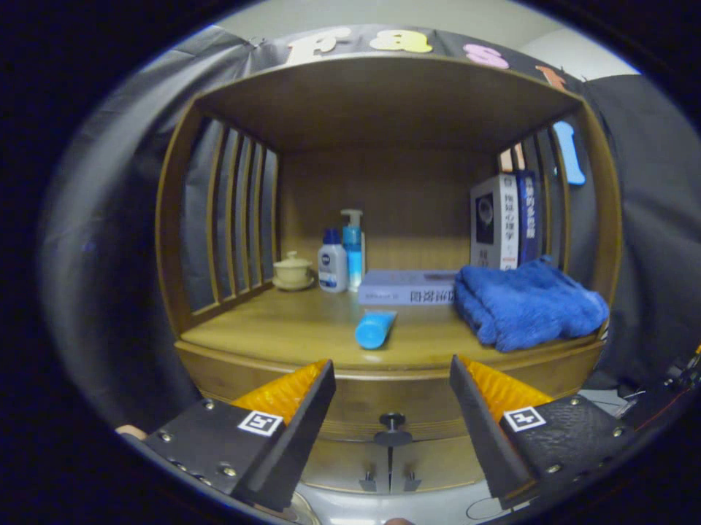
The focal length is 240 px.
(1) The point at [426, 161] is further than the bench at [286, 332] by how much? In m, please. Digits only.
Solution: 0.208
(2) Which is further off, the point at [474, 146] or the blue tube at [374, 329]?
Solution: point at [474, 146]
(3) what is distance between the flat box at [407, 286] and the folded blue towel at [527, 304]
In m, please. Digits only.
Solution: 0.202
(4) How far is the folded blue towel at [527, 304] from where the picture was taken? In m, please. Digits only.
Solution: 0.183
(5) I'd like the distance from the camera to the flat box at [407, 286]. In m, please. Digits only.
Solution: 0.368
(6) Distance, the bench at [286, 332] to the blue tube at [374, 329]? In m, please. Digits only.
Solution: 0.122
